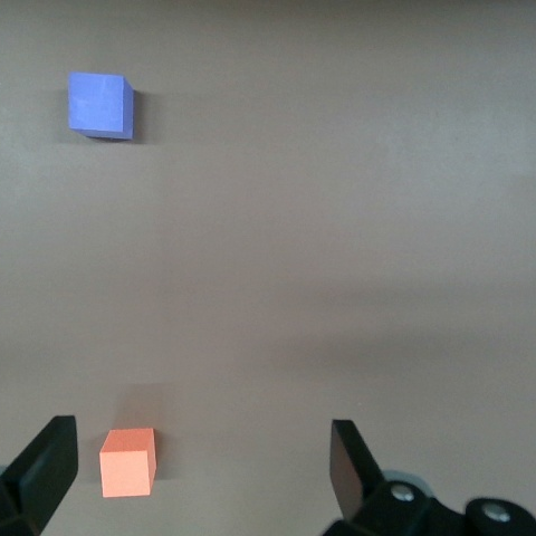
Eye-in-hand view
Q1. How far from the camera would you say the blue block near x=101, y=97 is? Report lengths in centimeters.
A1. 47.2

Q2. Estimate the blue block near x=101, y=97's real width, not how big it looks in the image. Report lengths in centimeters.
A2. 7.0

